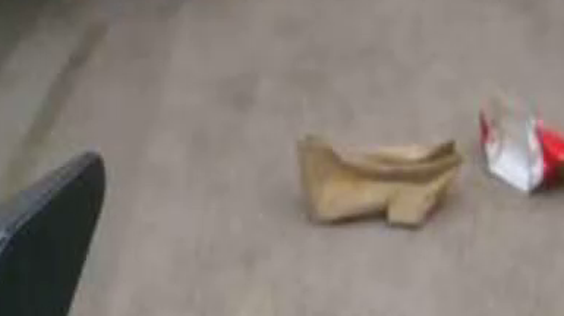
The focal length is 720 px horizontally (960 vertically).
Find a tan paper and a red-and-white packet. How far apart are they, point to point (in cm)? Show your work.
Tan paper: at (375, 177), depth ≈ 82.0 cm
Red-and-white packet: at (533, 155), depth ≈ 81.6 cm
Offset in the image plane ≈ 18.1 cm
Depth offset = 82.0 - 81.6 = 0.4 cm
Straight-line distance = sqrt(offset in the image plane^2 + depth offset^2) = sqrt(18.1^2 + 0.4^2) = 18.1 cm
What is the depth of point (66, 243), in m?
0.123
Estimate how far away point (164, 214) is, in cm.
86.6
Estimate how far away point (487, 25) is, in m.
1.199
